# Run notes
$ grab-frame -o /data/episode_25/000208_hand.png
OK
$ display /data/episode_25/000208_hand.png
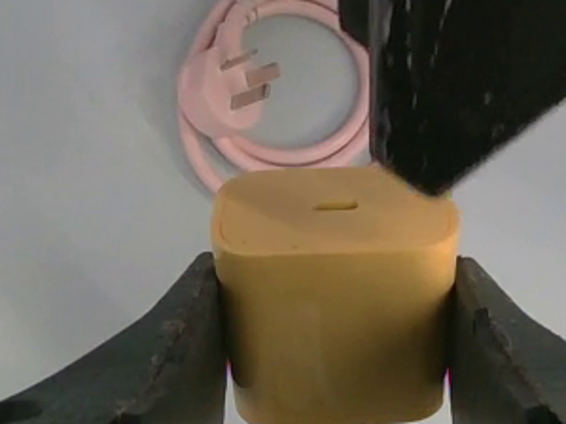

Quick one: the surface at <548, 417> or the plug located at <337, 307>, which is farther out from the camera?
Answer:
the plug located at <337, 307>
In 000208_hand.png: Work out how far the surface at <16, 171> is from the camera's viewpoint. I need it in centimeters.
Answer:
33 centimetres
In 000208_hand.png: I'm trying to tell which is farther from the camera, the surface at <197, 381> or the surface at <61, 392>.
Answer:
the surface at <197, 381>
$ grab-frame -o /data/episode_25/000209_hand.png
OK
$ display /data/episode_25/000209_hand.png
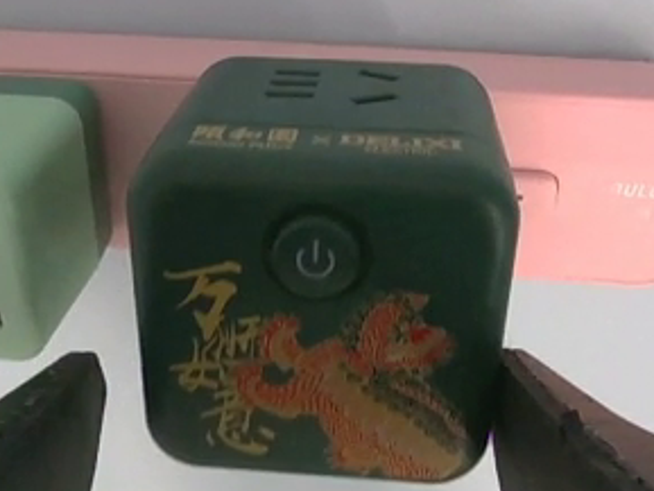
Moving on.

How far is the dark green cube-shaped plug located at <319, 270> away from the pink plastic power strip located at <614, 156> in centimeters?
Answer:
10 centimetres
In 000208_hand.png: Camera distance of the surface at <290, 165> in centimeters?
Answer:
33 centimetres
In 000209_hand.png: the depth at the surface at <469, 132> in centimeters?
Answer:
13 centimetres
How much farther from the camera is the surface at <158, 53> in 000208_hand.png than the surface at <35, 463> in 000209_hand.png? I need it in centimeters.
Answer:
23 centimetres
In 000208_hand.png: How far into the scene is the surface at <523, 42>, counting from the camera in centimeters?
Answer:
9 centimetres
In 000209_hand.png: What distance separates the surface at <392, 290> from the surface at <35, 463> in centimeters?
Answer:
5 centimetres
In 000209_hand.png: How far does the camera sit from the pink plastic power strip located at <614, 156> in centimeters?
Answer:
20 centimetres
